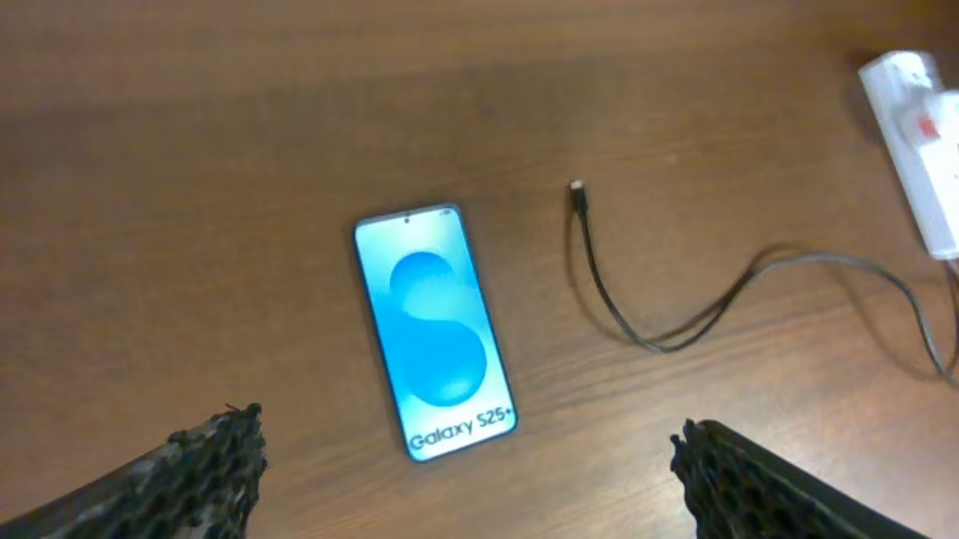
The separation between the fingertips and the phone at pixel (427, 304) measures 231 mm.
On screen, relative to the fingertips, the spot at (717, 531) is lower.
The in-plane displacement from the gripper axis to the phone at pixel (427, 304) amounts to 34 mm to the left and 91 mm down.
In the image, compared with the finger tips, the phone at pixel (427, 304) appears higher.
